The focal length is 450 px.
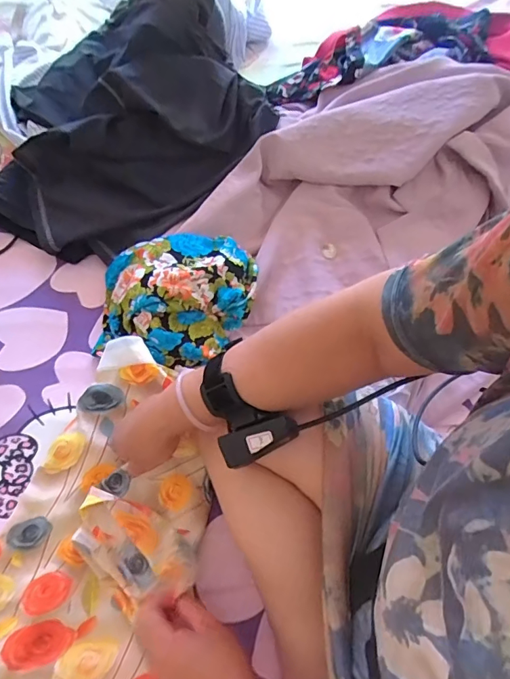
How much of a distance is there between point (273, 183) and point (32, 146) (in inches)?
14.50

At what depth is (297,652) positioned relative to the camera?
0.418 metres

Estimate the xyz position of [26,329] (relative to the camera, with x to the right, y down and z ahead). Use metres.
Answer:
(-0.320, -0.014, 0.628)

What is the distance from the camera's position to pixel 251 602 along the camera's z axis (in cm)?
50.1

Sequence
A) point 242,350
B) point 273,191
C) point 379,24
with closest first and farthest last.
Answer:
1. point 242,350
2. point 273,191
3. point 379,24

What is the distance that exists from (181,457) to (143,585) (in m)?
0.137

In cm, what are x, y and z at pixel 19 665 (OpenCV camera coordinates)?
(-23.6, 32.8, 45.1)

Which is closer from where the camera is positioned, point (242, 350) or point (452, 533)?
point (452, 533)

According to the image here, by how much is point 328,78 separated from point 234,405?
655mm

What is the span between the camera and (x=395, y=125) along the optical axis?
0.648 metres

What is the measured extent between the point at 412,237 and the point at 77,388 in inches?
20.26

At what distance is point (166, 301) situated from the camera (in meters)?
0.573

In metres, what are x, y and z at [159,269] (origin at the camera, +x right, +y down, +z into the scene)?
(-0.124, -0.091, 0.585)

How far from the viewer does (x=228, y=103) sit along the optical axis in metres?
0.714

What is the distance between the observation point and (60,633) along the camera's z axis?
465 millimetres

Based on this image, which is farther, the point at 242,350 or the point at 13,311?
the point at 13,311

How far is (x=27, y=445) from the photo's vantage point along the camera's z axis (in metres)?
0.552

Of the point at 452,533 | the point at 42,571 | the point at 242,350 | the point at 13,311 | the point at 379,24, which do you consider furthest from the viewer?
the point at 379,24

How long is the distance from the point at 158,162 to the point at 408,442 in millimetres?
525

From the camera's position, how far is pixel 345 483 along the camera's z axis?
1.309 feet

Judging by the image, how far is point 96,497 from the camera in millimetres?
497

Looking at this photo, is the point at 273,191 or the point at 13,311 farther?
the point at 273,191

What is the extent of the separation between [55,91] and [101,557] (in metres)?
0.712
